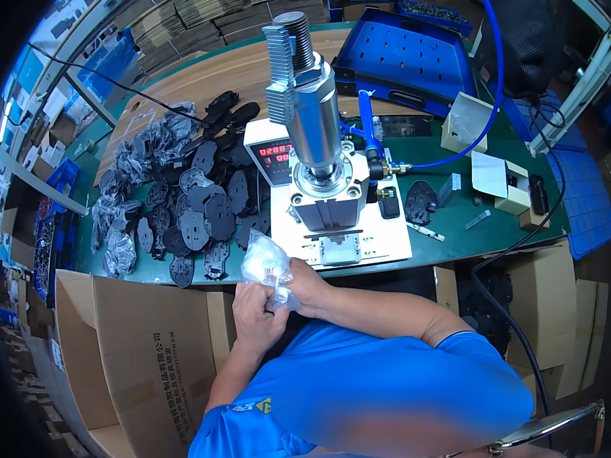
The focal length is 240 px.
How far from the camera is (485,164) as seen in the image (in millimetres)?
449

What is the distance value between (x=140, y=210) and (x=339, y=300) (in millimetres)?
719

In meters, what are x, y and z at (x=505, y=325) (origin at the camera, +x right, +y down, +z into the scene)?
(0.775, 0.396, 0.619)

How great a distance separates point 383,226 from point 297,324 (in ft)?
1.153

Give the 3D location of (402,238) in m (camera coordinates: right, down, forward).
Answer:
(0.205, 0.021, 0.473)

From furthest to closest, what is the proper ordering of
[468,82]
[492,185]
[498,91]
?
1. [468,82]
2. [492,185]
3. [498,91]

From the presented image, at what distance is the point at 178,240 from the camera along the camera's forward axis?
575 millimetres

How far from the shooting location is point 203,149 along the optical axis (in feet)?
1.970

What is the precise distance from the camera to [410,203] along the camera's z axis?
514 millimetres

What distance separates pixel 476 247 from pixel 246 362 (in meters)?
0.564

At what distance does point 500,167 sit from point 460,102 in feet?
0.660

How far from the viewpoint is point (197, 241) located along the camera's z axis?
0.552 metres

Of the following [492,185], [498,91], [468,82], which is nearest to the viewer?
[498,91]

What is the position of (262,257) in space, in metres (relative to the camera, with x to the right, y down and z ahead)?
(-0.071, 0.046, 0.384)

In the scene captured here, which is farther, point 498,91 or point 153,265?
point 153,265

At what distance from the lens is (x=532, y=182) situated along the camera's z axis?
1.311ft

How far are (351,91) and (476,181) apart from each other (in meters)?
0.422

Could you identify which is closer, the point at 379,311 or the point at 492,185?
the point at 379,311

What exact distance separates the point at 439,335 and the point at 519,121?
900mm

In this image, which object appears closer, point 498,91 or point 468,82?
point 498,91

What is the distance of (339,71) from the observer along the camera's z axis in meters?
0.523

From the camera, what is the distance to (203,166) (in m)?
0.593

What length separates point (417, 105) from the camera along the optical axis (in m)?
0.546
